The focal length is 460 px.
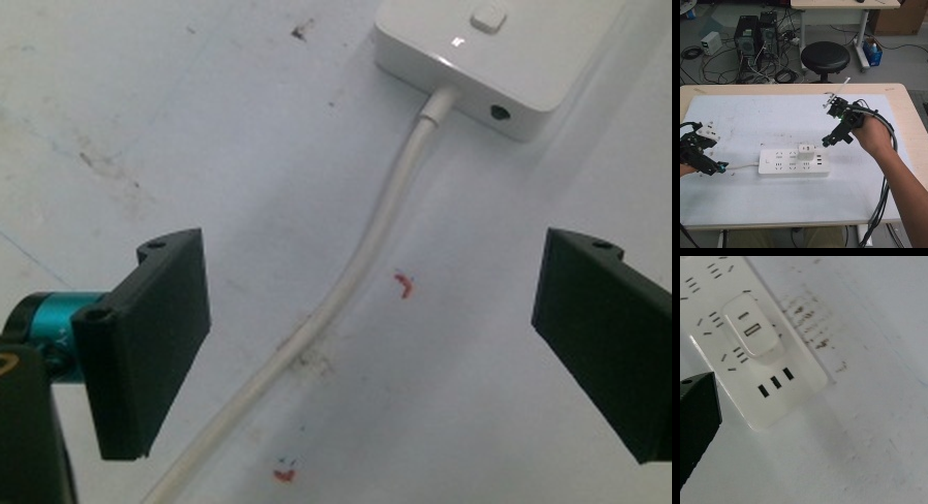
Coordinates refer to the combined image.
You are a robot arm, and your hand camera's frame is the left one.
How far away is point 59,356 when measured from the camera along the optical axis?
0.08 meters

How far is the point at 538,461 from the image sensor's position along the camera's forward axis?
18.0 cm

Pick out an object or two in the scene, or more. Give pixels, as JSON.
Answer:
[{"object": "cord", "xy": [350, 282]}]

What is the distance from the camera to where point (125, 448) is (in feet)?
0.24

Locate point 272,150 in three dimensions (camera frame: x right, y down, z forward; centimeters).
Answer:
(-3.1, -4.9, 21.9)

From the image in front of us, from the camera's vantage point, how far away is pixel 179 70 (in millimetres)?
233

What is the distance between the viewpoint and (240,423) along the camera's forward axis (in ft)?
0.65

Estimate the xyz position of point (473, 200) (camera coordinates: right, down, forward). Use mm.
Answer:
(61, -23, 202)

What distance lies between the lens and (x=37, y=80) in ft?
0.79

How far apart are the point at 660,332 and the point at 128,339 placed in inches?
3.35

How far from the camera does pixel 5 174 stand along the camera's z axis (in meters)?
0.23

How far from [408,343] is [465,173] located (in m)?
0.08

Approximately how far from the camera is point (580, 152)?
0.20m

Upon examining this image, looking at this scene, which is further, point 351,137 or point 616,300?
point 351,137

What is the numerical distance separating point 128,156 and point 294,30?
105 mm

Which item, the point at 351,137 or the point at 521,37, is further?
the point at 351,137

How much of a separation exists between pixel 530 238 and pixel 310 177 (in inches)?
4.00
